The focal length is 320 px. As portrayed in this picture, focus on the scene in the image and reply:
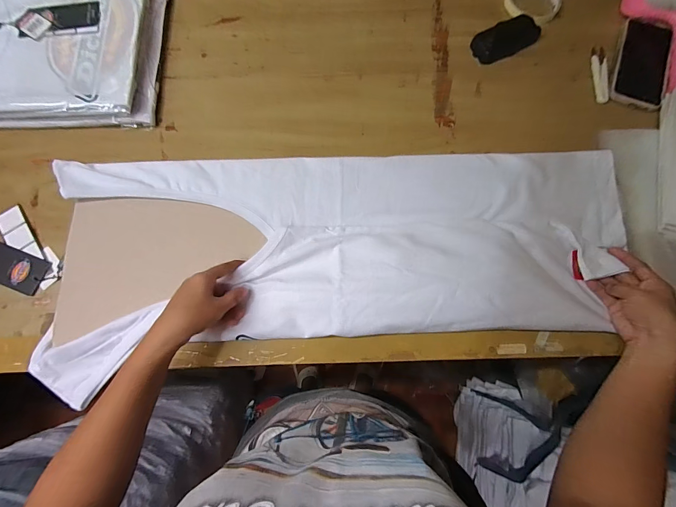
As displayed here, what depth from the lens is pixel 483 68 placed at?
50.7 cm

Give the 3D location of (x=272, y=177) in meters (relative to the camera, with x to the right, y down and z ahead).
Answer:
(-0.094, -0.110, 0.458)

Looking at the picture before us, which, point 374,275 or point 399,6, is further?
point 399,6

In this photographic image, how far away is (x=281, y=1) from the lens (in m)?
0.537

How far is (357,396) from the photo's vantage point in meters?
0.439

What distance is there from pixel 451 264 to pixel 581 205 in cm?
22.8

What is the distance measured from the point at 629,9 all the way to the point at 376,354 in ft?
2.267

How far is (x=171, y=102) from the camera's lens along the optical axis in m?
0.492

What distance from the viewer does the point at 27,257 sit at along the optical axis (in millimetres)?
429

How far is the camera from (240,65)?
510 millimetres

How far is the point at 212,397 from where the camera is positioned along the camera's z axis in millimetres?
945

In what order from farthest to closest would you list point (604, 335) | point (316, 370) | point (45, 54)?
point (316, 370), point (45, 54), point (604, 335)

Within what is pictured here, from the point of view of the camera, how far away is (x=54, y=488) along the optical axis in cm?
27.0

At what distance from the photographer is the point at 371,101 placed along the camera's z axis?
0.493m

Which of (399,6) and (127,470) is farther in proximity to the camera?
(399,6)

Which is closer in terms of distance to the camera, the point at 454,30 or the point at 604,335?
the point at 604,335

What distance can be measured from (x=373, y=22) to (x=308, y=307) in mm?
481

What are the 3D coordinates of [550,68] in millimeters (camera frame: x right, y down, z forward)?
(344, -299, 512)

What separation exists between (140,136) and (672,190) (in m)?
0.760

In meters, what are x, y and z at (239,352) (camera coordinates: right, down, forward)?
(-0.127, 0.128, 0.410)

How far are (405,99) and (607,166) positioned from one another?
31.0 centimetres

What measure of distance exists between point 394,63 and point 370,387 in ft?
3.237

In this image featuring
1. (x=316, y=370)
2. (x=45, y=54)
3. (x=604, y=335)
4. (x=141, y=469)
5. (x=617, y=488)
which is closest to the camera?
(x=617, y=488)
